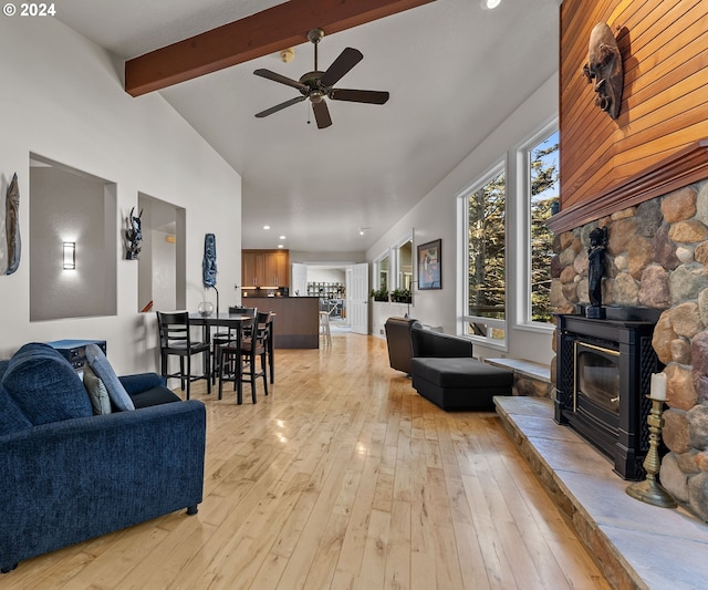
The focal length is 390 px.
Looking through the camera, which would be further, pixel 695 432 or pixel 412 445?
pixel 412 445

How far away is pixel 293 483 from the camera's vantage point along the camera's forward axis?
2.27 metres

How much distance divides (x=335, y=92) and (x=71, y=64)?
2.06 metres

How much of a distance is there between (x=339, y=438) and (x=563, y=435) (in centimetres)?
153

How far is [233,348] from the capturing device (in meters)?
4.16

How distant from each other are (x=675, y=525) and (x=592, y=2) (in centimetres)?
282

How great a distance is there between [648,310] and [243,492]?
226 centimetres

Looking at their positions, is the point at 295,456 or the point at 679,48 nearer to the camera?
the point at 679,48

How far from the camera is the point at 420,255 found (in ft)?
24.2

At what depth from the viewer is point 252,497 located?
2.11 m

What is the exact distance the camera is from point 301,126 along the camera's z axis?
14.4 feet

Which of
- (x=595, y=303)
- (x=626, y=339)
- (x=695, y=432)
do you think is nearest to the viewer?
(x=695, y=432)

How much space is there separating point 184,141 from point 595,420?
477 cm

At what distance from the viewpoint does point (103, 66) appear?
10.8 ft

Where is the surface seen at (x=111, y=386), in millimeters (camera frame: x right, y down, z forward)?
(-1170, 443, 1878)

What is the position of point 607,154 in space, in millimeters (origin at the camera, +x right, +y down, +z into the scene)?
(1428, -790, 2191)

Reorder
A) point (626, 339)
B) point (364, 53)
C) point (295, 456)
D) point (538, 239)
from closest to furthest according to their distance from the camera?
point (626, 339), point (295, 456), point (364, 53), point (538, 239)

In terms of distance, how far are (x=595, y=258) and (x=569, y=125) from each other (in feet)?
3.83

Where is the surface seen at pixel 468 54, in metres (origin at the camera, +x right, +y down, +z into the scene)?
(0.93, -1.94, 3.15)

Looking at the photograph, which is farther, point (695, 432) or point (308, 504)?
point (308, 504)

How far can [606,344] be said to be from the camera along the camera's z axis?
2078mm

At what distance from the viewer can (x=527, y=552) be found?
1666mm

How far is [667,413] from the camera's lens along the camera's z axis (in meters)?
1.65
